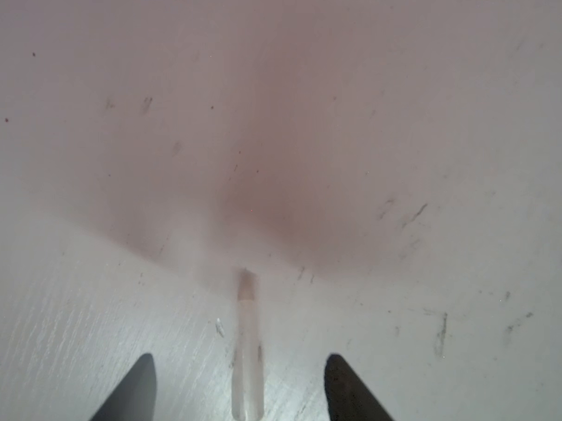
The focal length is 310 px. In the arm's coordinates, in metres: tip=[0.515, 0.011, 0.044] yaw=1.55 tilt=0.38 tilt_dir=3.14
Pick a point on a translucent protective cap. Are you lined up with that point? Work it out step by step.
Translucent protective cap: pixel (244, 358)
Going straight down, the gripper lands at: (239, 328)
Offset right in the picture ≈ 0.002 m
Offset up in the picture ≈ -0.012 m
Picture right, in the arm's axes = (cos(yaw), sin(yaw)) = (cos(1.55), sin(1.55)) = (0.021, 1.000)
Picture up, in the arm's axes = (-sin(yaw), cos(yaw)) = (-1.000, 0.021)
Move = offset right * picture right + offset up * picture up = 0.002 * (0.021, 1.000) + (-0.012) * (-1.000, 0.021) = (0.012, 0.002) m
New position = tip + move = (0.515, 0.011) + (0.012, 0.002) = (0.527, 0.013) m
Length of the move = sqrt(0.012^2 + 0.002^2) = 0.012 m
Lined up (within 0.02 m)? 0.012 < 0.02, so yes
